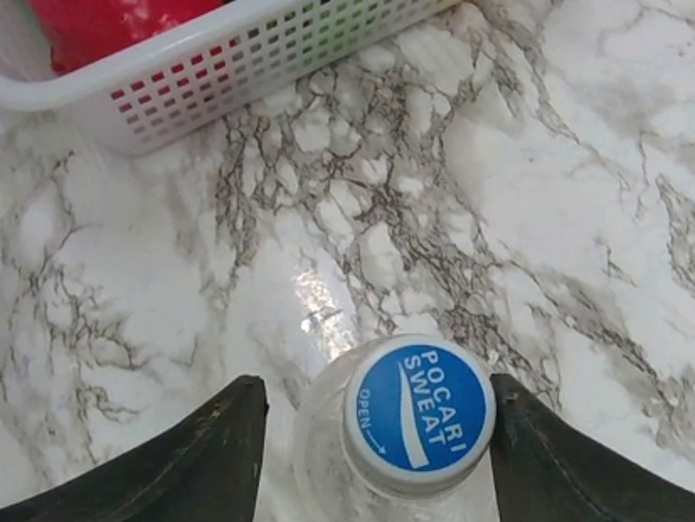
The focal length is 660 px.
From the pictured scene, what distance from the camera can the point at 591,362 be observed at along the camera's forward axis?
334 mm

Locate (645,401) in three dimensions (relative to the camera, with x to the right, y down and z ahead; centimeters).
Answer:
(15.3, 7.2, 32.3)

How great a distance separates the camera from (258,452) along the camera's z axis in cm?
14.2

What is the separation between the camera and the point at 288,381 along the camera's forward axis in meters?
0.343

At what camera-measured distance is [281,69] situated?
39.7cm

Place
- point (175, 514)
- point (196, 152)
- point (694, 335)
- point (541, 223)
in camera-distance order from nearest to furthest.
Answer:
point (175, 514) < point (694, 335) < point (541, 223) < point (196, 152)

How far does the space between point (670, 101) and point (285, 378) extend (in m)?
0.288

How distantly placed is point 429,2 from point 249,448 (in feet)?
1.156

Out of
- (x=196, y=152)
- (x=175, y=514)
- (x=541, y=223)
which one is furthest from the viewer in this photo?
(x=196, y=152)

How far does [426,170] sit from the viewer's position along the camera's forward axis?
39.2 centimetres

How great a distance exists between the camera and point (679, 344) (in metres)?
0.334

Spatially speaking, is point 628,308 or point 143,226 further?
point 143,226

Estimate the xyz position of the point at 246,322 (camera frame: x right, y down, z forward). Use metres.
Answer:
(-0.054, 0.033, 0.359)

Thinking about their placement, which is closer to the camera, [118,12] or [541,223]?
[118,12]

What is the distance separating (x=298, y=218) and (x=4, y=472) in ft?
0.653

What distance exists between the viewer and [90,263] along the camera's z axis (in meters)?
0.381

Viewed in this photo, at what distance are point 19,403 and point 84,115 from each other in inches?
5.92

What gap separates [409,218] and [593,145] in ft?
0.398

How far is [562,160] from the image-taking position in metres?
0.388

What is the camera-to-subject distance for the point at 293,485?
1.047 ft

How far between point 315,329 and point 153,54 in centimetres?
15.2

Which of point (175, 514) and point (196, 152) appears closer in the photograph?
point (175, 514)

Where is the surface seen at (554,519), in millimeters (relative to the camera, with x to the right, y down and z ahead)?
(27, 33, 81)
